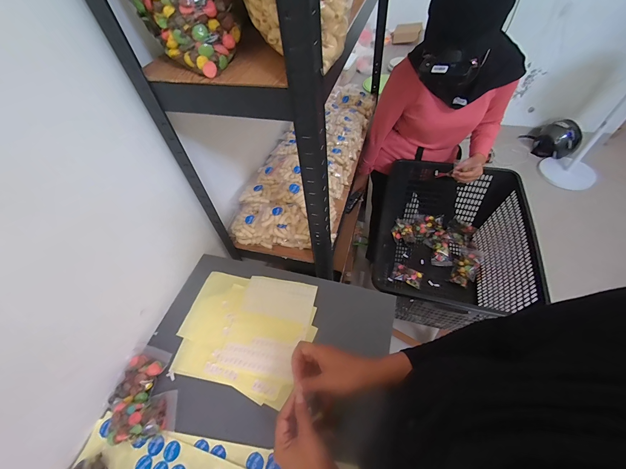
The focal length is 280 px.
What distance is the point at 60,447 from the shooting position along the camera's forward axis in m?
0.482

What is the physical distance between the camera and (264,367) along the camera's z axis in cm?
53.8

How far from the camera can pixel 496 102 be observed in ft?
2.691

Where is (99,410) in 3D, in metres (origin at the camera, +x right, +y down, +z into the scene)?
(-0.410, 0.339, 0.537)

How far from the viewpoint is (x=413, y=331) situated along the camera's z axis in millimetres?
1328

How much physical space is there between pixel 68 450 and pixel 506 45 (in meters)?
1.286

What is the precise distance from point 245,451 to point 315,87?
57.8cm

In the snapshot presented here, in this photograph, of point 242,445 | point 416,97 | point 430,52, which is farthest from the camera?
point 416,97

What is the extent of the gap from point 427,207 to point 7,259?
3.735ft

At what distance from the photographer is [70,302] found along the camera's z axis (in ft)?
1.623

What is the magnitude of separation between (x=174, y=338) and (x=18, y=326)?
0.786 feet

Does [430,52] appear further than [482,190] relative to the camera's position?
No

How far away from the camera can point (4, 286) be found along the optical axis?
42.1 centimetres

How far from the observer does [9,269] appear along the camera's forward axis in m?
0.428

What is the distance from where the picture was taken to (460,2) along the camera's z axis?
0.535 meters

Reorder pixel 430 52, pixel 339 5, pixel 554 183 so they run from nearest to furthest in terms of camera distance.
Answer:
pixel 339 5 → pixel 430 52 → pixel 554 183

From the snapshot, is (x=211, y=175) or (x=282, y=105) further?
(x=211, y=175)

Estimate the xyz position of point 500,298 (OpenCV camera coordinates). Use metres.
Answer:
(0.558, 0.192, 0.833)

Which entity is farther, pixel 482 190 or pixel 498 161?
pixel 498 161

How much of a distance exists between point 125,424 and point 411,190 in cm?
103.7

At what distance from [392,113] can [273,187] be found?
47.4 centimetres

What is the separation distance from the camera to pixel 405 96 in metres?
0.860

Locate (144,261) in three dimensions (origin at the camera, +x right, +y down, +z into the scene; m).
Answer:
(-0.353, 0.057, 0.586)
